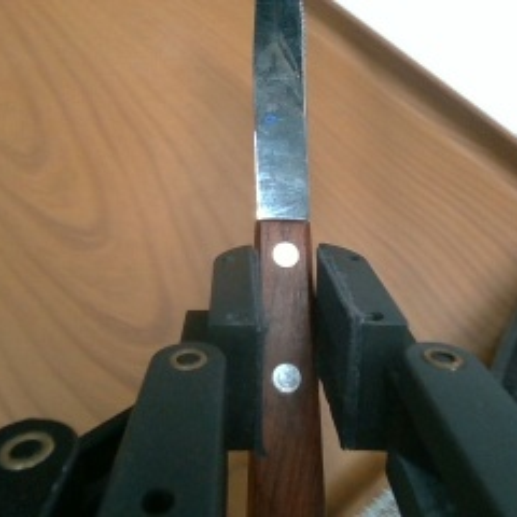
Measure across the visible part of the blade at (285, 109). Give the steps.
Real size ≈ 1.2 cm
Edge pixels: (255, 109), (304, 109)
Apparent size = 304 − 255 = 49 px
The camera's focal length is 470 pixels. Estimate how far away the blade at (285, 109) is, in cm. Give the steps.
Depth = focal length × real size / apparent size = 470 × 1.2 / 49 = 11.5 cm
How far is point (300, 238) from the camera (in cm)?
10.2
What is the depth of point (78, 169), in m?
0.194
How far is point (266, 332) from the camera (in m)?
0.092
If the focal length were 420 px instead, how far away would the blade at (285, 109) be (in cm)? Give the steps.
Depth = focal length × real size / apparent size = 420 × 1.2 / 49 = 10.3 cm
